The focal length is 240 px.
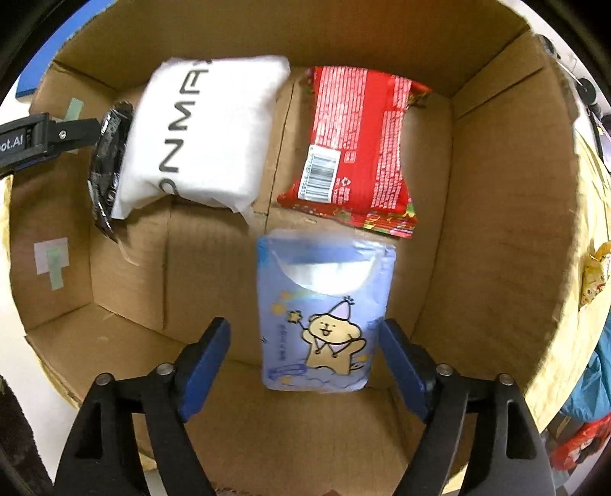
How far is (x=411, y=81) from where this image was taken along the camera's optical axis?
0.103 metres

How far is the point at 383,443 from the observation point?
0.105 metres

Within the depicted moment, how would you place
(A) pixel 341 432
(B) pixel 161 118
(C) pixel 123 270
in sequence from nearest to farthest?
(B) pixel 161 118, (A) pixel 341 432, (C) pixel 123 270

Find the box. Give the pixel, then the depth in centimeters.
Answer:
[477, 190], 10.7 centimeters

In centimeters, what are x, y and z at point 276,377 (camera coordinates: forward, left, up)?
(10.7, 1.5, -6.1)

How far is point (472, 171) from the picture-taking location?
0.363 feet

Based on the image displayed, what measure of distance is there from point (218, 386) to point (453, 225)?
19.2cm

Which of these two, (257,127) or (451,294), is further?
(451,294)

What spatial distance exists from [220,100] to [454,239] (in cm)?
15.4

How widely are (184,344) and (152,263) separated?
0.071 metres

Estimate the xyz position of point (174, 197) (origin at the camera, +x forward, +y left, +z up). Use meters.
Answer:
(0.143, 0.094, 0.043)

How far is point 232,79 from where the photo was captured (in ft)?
0.267

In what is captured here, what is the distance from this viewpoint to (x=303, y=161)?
0.133 metres

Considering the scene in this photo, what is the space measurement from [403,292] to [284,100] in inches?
5.81

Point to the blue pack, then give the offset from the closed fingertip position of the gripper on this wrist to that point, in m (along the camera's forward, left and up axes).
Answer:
[320, 316], offset (-0.031, -0.005, 0.011)

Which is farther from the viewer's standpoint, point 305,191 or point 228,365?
point 228,365

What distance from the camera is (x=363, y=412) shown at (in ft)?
0.436

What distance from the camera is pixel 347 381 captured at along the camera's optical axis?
0.107m

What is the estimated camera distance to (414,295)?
0.142 meters
